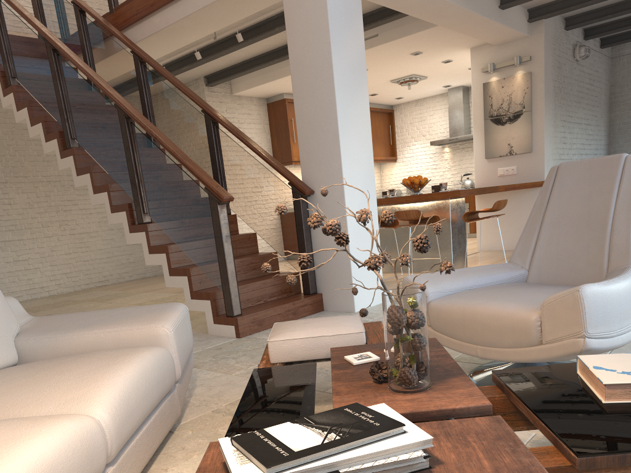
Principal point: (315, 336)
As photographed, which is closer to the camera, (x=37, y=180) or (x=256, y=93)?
(x=37, y=180)

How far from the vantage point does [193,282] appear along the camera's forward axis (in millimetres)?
4330

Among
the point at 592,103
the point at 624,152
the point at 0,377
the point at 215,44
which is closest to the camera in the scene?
the point at 0,377

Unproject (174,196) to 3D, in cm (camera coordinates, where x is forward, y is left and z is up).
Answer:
(427, 112, 111)

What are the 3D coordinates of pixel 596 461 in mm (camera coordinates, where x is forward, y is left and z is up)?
(1141, -597, -266)

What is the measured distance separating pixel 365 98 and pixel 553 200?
2279 millimetres

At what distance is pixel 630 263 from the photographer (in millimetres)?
2359

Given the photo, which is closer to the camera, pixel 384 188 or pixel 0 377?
pixel 0 377

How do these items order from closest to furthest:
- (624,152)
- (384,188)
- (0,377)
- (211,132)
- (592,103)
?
(0,377), (211,132), (592,103), (624,152), (384,188)

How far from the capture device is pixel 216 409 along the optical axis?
263cm

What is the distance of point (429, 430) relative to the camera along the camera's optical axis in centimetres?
123

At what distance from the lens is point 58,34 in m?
6.43

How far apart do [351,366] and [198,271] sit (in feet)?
9.39

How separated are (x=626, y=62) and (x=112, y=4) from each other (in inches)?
322

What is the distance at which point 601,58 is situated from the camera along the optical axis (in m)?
8.76

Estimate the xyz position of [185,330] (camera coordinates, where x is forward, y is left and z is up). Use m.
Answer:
(2.58, 0.62, 0.03)

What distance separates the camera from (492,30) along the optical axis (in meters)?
6.49

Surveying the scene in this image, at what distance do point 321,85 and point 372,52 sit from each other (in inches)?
137

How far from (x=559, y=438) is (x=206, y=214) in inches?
132

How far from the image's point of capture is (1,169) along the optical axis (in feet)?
25.2

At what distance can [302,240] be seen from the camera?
4636 mm

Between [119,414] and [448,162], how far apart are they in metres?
10.5

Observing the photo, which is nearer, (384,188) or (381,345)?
(381,345)
